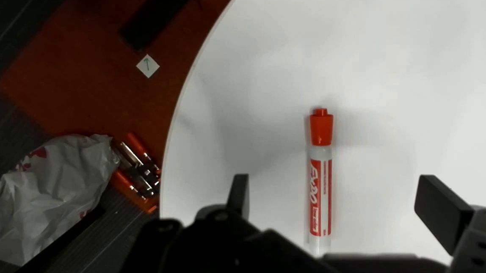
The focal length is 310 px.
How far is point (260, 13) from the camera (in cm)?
22.1
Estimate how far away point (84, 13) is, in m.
0.849
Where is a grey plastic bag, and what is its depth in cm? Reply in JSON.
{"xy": [54, 188], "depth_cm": 76.2}
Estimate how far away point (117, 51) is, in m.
0.877
